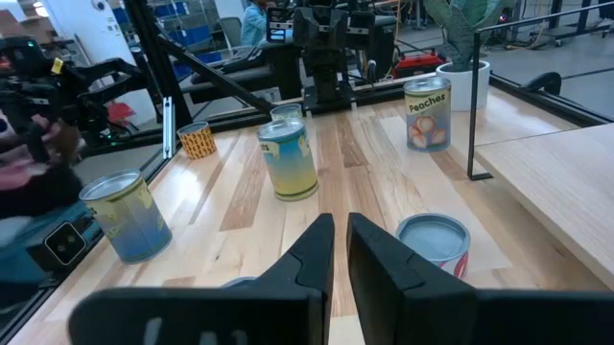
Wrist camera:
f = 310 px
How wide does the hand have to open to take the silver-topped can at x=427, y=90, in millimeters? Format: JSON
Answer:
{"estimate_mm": 63}
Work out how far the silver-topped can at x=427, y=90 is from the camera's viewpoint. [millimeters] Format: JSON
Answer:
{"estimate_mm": 441}
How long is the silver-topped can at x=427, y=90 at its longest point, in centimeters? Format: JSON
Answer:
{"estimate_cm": 11.2}
